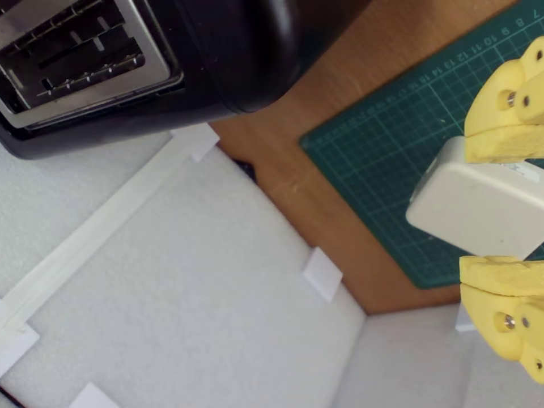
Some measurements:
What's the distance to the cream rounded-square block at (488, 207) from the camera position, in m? Estimated at 0.49 meters.
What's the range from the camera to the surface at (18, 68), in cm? 37 centimeters from the camera.
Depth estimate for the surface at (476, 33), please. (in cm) Roughly 46 centimeters from the viewpoint.
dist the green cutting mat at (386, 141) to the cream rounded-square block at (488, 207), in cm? roughly 15 centimeters
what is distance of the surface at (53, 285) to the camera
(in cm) Its depth is about 44 centimeters.
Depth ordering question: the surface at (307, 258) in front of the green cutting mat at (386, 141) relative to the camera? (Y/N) N.
